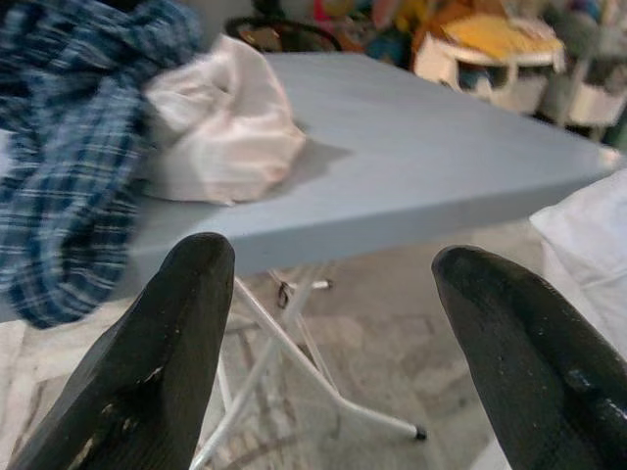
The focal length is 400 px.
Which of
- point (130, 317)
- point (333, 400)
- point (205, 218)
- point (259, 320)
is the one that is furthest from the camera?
point (333, 400)

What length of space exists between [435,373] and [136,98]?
1.027m

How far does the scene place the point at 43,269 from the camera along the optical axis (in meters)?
0.247

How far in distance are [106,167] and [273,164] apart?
0.143 m

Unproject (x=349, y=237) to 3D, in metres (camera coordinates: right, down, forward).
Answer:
(0.027, 0.000, 0.355)

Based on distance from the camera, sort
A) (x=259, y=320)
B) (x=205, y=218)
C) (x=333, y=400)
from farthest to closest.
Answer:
(x=333, y=400), (x=259, y=320), (x=205, y=218)

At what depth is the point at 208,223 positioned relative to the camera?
327 mm

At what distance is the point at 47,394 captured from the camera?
1.015m

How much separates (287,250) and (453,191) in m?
0.181

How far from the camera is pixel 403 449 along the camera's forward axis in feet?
3.019

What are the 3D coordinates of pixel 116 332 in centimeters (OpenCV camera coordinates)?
(-3.1, 1.5, 6.2)

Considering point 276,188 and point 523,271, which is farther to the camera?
point 276,188

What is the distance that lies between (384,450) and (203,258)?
979 millimetres

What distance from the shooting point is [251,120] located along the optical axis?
1.250 ft

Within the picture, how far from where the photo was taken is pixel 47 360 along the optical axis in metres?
1.098

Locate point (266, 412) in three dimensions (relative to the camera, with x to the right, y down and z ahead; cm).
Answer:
(-12.7, 43.2, 99.0)

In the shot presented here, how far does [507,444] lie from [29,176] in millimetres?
341

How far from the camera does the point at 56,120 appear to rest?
0.336 meters

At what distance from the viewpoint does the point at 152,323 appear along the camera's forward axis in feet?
0.205

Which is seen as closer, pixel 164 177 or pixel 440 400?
pixel 164 177

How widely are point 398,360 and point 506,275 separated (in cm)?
112.9

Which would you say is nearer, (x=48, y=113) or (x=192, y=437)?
(x=192, y=437)

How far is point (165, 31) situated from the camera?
0.410 m
